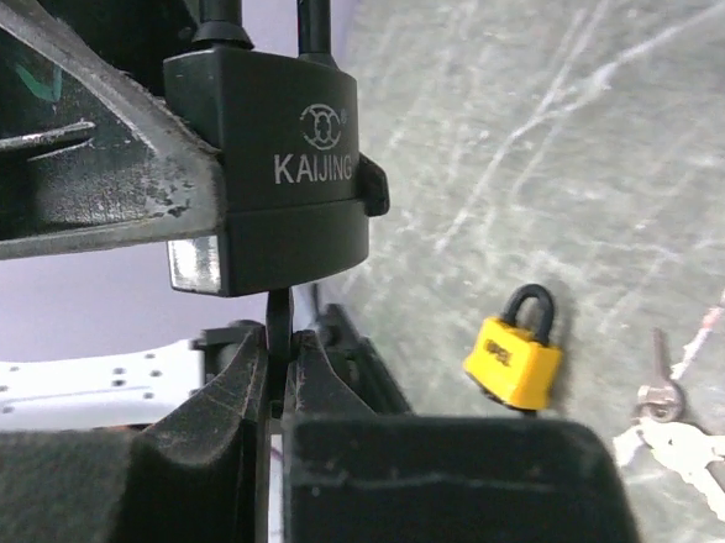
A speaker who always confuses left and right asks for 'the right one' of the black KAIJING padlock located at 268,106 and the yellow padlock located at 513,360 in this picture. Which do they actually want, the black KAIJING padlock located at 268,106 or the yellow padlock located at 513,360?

The black KAIJING padlock.

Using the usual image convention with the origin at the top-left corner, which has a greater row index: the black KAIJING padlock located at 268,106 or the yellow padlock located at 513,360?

The yellow padlock.

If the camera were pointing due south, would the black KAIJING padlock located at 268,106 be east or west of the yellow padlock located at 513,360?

East.

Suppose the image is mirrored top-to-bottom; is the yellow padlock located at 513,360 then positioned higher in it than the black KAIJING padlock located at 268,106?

Yes.

